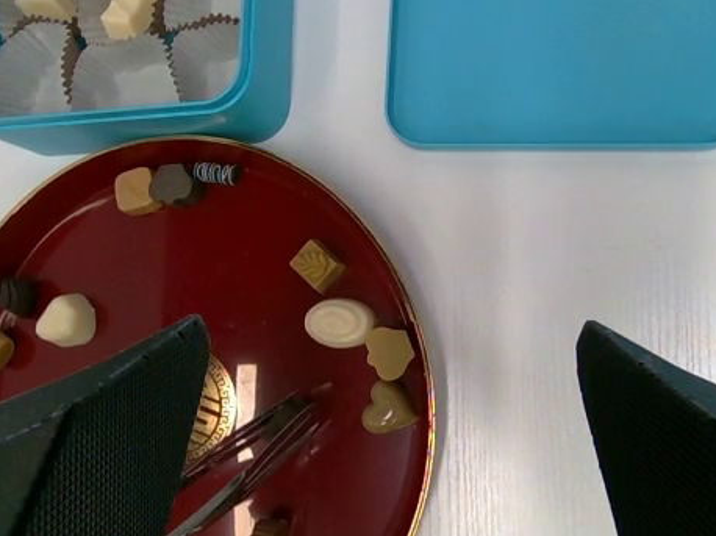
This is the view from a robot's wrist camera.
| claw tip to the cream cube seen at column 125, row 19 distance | 30.8 cm. |
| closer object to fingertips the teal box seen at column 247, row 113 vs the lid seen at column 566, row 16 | The teal box. |
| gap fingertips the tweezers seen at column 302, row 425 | 20.2 cm. |
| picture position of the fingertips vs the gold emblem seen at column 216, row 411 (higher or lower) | Higher. |
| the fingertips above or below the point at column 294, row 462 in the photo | Above. |
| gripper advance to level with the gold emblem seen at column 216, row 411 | 7.3 cm. |
